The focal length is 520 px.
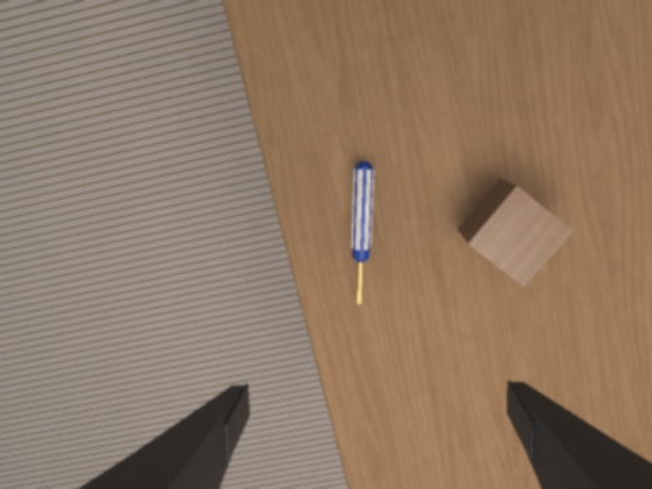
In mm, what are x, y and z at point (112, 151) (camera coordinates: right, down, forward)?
(-415, -182, 1044)

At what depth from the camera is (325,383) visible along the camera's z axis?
0.39 metres

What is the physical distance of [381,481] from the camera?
0.41 meters

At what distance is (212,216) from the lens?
3.463 feet

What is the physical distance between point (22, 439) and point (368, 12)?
128.1 cm

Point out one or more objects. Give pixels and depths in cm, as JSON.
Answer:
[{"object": "cube", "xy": [514, 231], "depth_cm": 30.8}, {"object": "screwdriver", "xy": [361, 218], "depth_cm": 34.8}]

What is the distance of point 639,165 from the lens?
33.4 cm

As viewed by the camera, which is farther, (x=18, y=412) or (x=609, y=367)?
(x=18, y=412)

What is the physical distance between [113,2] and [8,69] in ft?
0.80

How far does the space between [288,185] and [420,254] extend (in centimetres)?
10.4

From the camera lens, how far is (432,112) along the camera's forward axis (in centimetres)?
34.0

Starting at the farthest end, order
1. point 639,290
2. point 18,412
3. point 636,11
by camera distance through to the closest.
point 18,412 > point 639,290 > point 636,11

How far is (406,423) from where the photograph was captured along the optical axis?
0.40 metres

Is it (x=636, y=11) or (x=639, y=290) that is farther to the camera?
(x=639, y=290)

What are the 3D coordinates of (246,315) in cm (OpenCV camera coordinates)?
(-16.4, 14.9, 109.9)

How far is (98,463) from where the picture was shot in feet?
4.00

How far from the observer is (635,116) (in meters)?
0.33

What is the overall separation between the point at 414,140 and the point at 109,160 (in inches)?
33.81
